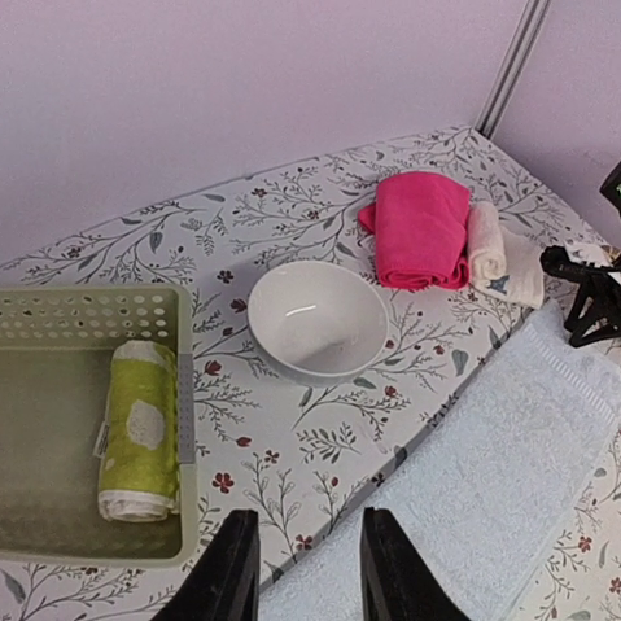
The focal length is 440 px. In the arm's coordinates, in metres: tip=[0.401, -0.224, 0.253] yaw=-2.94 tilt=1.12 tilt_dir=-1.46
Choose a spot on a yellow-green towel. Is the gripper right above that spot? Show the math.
Yellow-green towel: pixel (139, 466)
Going straight down, the gripper lands at: (252, 576)
Offset right in the image: about -0.083 m
Offset up in the image: about 0.064 m
Image right, in the arm's axes = (cos(yaw), sin(yaw)) = (cos(-2.94), sin(-2.94)) = (-0.980, -0.200)
Image up, in the arm's axes = (-sin(yaw), cos(yaw)) = (0.200, -0.980)
Move = offset right * image right + offset up * image up = -0.083 * (-0.980, -0.200) + 0.064 * (0.200, -0.980) = (0.094, -0.046) m
Target = tip + move = (0.401, -0.224) + (0.094, -0.046) = (0.495, -0.270) m
Distance to move = sqrt(0.094^2 + (-0.046)^2) = 0.105 m
Lined up (within 0.02 m)? 0.105 >= 0.02, so no
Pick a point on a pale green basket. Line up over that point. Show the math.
Pale green basket: pixel (4, 368)
Going straight down, the gripper lands at: (252, 576)
Offset right in the image: about -0.243 m
Offset up in the image: about 0.146 m
Image right, in the arm's axes = (cos(yaw), sin(yaw)) = (cos(-2.94), sin(-2.94)) = (-0.980, -0.200)
Image up, in the arm's axes = (-sin(yaw), cos(yaw)) = (0.200, -0.980)
Move = offset right * image right + offset up * image up = -0.243 * (-0.980, -0.200) + 0.146 * (0.200, -0.980) = (0.267, -0.094) m
Target = tip + move = (0.401, -0.224) + (0.267, -0.094) = (0.668, -0.318) m
Distance to move = sqrt(0.267^2 + (-0.094)^2) = 0.283 m
Lined up before the move (within 0.02 m)? 0.283 >= 0.02, so no
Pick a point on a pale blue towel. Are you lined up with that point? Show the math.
Pale blue towel: pixel (482, 497)
Going straight down, the gripper lands at: (252, 576)
Offset right in the image: about 0.201 m
Offset up in the image: about 0.064 m
Image right, in the arm's axes = (cos(yaw), sin(yaw)) = (cos(-2.94), sin(-2.94)) = (-0.980, -0.200)
Image up, in the arm's axes = (-sin(yaw), cos(yaw)) = (0.200, -0.980)
Move = offset right * image right + offset up * image up = 0.201 * (-0.980, -0.200) + 0.064 * (0.200, -0.980) = (-0.184, -0.103) m
Target = tip + move = (0.401, -0.224) + (-0.184, -0.103) = (0.217, -0.327) m
Distance to move = sqrt((-0.184)^2 + (-0.103)^2) = 0.211 m
Lined up (within 0.02 m)? 0.211 >= 0.02, so no
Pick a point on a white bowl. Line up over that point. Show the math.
White bowl: pixel (318, 319)
Going straight down, the gripper lands at: (252, 576)
Offset right in the image: about 0.047 m
Offset up in the image: about 0.226 m
Image right, in the arm's axes = (cos(yaw), sin(yaw)) = (cos(-2.94), sin(-2.94)) = (-0.980, -0.200)
Image up, in the arm's axes = (-sin(yaw), cos(yaw)) = (0.200, -0.980)
Move = offset right * image right + offset up * image up = 0.047 * (-0.980, -0.200) + 0.226 * (0.200, -0.980) = (-0.001, -0.231) m
Target = tip + move = (0.401, -0.224) + (-0.001, -0.231) = (0.400, -0.455) m
Distance to move = sqrt((-0.001)^2 + (-0.231)^2) = 0.231 m
Lined up before the move (within 0.02 m)? 0.231 >= 0.02, so no
